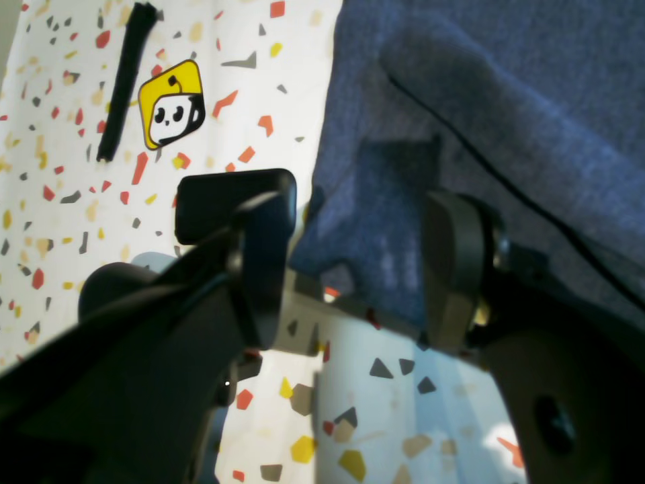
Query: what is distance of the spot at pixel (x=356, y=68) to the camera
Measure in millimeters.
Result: It's 173 mm away.
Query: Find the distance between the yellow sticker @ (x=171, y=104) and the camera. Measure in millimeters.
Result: I'd estimate 228 mm.
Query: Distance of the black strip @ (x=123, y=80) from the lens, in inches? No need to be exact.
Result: It's about 10 in away.
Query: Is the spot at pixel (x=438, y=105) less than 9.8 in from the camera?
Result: yes
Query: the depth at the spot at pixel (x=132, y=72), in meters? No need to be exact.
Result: About 0.25 m.
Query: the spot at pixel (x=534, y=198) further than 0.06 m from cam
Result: yes
